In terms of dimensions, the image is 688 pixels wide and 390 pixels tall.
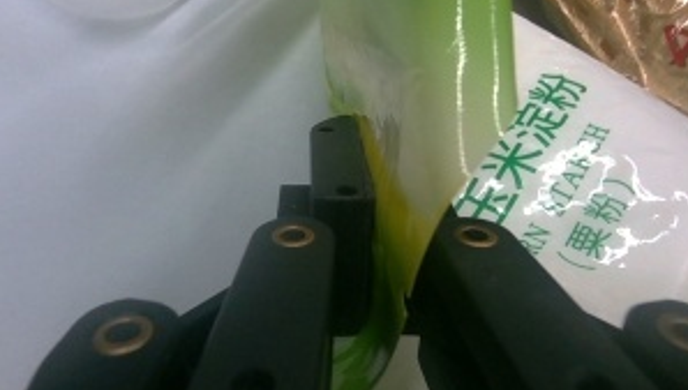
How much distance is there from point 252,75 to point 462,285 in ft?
0.301

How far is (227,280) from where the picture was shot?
0.112 metres

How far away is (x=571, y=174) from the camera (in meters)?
0.118

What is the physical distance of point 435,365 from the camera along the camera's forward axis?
0.081 metres

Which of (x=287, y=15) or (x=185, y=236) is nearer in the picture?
(x=185, y=236)

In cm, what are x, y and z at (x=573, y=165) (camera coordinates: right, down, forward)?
(5.5, -0.7, 12.2)

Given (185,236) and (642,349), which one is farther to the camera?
(185,236)

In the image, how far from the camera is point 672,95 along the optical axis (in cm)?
15.7

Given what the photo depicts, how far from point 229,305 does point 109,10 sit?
106 mm

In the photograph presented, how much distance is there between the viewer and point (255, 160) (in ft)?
0.413

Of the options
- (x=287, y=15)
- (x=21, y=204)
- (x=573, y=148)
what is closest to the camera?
(x=21, y=204)

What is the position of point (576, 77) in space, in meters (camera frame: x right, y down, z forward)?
(0.058, -0.029, 0.125)

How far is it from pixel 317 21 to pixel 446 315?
108 millimetres

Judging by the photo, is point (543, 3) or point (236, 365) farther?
point (543, 3)

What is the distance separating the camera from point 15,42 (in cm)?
12.0

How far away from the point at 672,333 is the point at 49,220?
11.3 cm

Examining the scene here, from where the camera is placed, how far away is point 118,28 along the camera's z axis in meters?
0.131

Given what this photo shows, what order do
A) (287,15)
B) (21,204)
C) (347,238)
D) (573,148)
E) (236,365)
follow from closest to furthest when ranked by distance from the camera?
(236,365)
(347,238)
(21,204)
(573,148)
(287,15)

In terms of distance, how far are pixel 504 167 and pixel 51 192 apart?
0.334ft

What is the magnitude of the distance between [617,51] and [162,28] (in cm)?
13.7

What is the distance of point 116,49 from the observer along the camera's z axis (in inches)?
5.02

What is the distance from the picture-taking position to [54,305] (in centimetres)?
9.9

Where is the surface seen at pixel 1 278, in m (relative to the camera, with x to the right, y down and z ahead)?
(-0.069, 0.017, 0.099)
